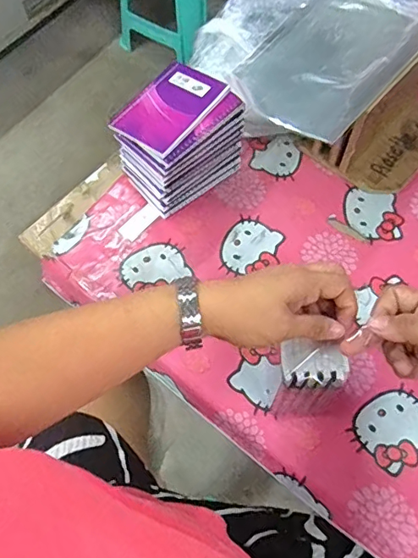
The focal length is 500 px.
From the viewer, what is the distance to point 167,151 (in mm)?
558

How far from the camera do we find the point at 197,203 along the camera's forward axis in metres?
0.659

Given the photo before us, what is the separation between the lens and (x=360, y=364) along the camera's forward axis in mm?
568

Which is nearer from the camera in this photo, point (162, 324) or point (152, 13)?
point (162, 324)

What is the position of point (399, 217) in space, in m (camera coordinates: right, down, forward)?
(0.245, -0.080, 0.647)

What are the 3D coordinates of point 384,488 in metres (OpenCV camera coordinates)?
(0.175, 0.209, 0.511)

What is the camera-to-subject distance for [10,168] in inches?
61.36

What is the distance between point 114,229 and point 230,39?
0.976 ft

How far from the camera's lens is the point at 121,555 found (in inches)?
9.84

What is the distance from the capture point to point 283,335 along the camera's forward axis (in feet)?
1.300

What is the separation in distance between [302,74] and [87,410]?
49.4 centimetres

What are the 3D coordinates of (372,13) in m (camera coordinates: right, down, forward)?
(0.212, -0.343, 0.642)

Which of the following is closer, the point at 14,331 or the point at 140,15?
the point at 14,331

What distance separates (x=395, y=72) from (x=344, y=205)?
6.63 inches

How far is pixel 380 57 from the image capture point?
1.968 feet

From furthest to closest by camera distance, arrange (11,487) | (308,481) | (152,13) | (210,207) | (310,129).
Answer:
1. (152,13)
2. (210,207)
3. (310,129)
4. (308,481)
5. (11,487)

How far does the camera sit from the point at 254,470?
119.2 centimetres

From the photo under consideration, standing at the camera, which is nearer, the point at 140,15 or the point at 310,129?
the point at 310,129

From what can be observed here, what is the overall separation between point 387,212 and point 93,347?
17.38 inches

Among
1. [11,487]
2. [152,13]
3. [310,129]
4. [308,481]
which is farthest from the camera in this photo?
[152,13]

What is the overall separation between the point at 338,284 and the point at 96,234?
0.346 metres

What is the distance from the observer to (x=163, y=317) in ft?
1.266

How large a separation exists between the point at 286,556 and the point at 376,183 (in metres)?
0.458
